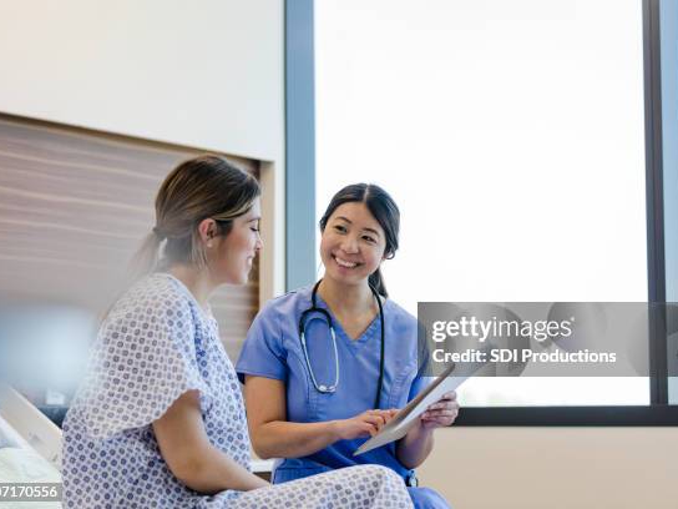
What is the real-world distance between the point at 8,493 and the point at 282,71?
1.76 m

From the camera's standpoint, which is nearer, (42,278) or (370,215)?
(370,215)

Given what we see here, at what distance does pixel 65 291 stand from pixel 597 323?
1.86 m

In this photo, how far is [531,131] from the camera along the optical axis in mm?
3708

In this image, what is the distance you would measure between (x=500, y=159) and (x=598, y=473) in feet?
3.80

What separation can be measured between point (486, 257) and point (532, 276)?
7.0 inches

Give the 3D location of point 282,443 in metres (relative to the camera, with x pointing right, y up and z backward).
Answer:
(-0.12, -0.40, -2.14)

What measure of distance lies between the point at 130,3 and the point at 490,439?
6.15ft

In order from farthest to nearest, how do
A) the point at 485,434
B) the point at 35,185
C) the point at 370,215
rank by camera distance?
the point at 485,434
the point at 35,185
the point at 370,215

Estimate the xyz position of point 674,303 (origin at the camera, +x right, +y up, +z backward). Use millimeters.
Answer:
(1175, -172, -3563)

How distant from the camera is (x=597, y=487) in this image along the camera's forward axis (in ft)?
11.3

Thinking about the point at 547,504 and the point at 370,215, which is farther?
the point at 547,504

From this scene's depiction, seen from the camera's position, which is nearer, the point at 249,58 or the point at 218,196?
the point at 218,196

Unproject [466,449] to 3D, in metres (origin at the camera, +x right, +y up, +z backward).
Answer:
(0.44, -0.67, -3.53)

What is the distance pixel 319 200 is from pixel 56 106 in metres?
1.08

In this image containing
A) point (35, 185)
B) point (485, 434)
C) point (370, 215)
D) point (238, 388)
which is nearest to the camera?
point (238, 388)

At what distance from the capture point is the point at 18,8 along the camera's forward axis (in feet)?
9.55

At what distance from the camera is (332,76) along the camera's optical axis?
12.4 feet

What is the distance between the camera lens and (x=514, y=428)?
352cm

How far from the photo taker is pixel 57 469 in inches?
109

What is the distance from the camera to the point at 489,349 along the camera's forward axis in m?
3.65

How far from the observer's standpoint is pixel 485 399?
3624 mm

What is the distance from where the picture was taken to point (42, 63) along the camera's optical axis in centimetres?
297
